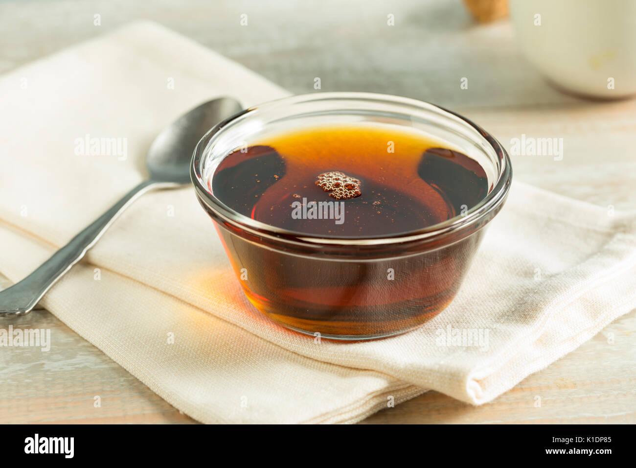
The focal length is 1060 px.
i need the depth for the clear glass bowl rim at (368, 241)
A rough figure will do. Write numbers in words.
twenty-nine centimetres
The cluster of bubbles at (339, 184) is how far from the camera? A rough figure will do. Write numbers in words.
thirty-four centimetres
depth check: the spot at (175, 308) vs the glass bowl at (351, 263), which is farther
the spot at (175, 308)
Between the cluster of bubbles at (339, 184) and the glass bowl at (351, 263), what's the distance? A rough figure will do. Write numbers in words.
five centimetres
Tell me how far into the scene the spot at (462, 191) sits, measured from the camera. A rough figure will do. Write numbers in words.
thirty-three centimetres
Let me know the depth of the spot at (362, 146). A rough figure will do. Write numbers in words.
thirty-six centimetres
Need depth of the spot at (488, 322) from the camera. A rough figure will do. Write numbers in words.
thirty-two centimetres
